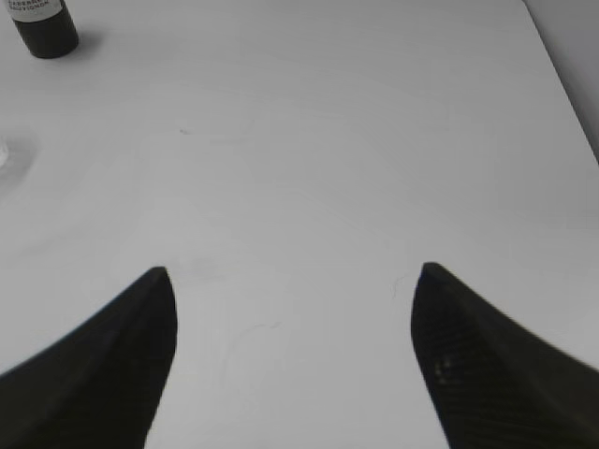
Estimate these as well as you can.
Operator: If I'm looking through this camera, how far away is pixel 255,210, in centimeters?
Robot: Approximately 40.6 centimeters.
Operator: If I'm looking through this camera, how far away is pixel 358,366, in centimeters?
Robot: Approximately 32.5 centimeters.
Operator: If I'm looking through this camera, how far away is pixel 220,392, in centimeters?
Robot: Approximately 31.5 centimeters.
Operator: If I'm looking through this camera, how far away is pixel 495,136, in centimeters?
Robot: Approximately 46.1 centimeters.
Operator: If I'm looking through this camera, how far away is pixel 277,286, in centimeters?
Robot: Approximately 36.2 centimeters.
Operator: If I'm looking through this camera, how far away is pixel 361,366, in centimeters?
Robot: Approximately 32.5 centimeters.
